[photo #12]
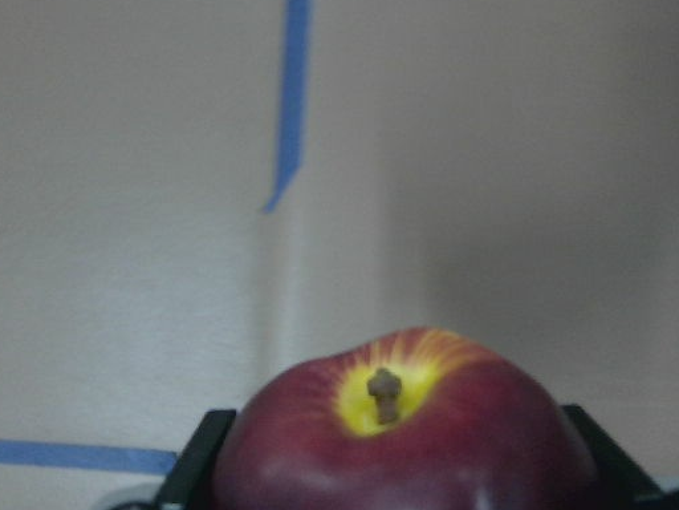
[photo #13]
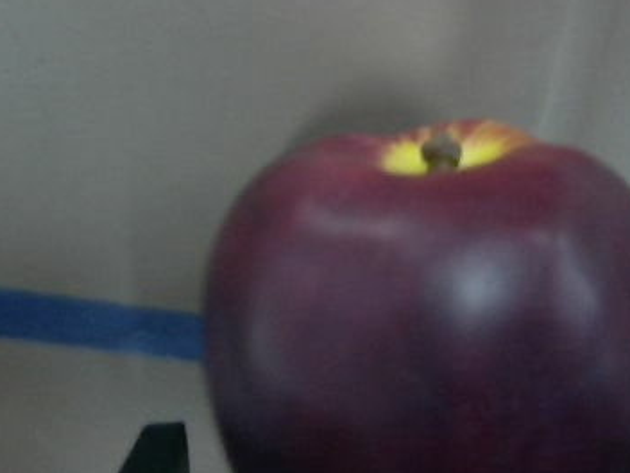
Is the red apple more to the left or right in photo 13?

Right.

